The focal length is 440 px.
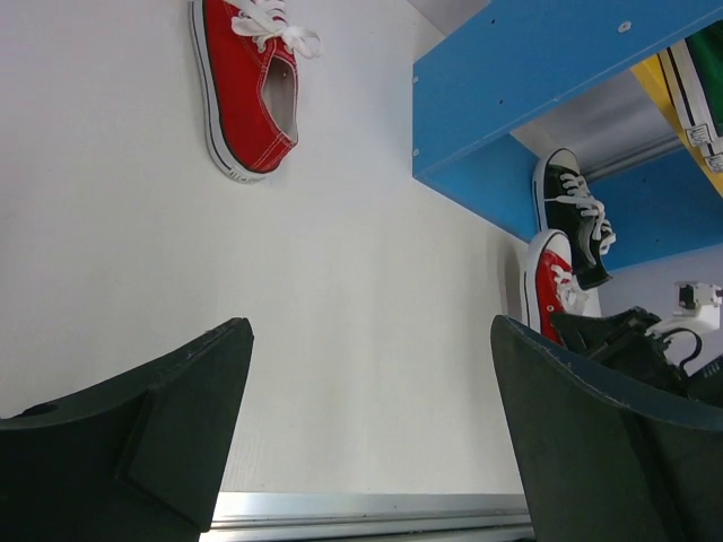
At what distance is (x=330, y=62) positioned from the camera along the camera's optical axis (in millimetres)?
533

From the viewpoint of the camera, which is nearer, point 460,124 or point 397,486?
point 397,486

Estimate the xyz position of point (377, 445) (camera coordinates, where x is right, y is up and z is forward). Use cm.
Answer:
(1.0, -17.0, 43.1)

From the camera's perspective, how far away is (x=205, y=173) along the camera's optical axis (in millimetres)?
384

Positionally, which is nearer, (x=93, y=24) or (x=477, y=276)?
(x=93, y=24)

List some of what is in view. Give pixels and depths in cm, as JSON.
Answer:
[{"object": "black shoe", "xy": [576, 215], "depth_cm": 72.0}, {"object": "blue shelf side wall", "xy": [532, 68], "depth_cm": 47.3}]

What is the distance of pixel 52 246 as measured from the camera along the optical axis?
295 mm

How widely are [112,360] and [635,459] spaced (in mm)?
320

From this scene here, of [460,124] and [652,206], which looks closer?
[460,124]

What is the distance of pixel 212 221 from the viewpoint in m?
0.377

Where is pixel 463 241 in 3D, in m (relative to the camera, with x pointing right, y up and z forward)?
(0.136, 0.043, 0.622)

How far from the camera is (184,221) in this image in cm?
36.0

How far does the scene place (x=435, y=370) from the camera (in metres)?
0.515

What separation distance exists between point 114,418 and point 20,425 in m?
0.014

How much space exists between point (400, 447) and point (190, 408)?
38.7 cm

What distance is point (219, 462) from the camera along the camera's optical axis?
0.119 m

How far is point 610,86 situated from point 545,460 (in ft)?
3.006

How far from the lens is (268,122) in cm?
36.3
